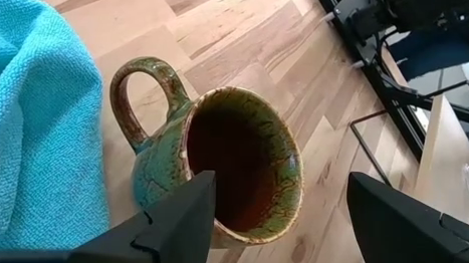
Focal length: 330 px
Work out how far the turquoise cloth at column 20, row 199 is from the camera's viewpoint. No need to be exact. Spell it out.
twenty centimetres
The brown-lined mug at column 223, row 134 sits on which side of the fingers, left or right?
left
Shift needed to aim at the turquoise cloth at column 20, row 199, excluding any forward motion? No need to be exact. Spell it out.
left: sixteen centimetres and down: five centimetres
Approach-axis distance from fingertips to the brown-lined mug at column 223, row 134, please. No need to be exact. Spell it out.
fifteen centimetres
